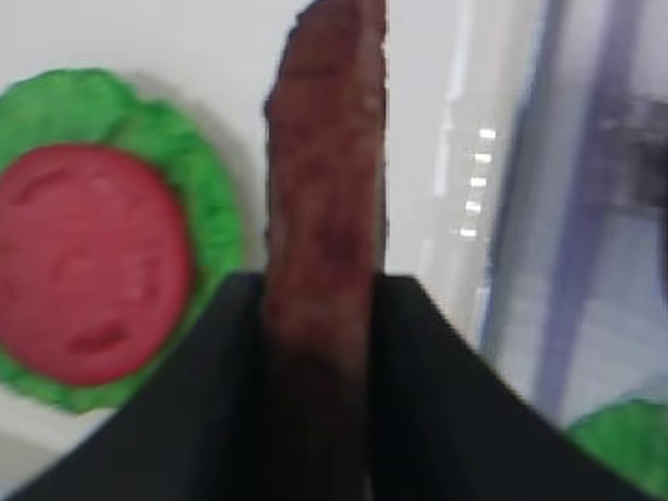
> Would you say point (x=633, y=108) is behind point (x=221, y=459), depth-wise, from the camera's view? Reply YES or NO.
YES
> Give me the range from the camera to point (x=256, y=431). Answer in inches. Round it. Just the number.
4
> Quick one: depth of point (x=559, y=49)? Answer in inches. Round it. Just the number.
12
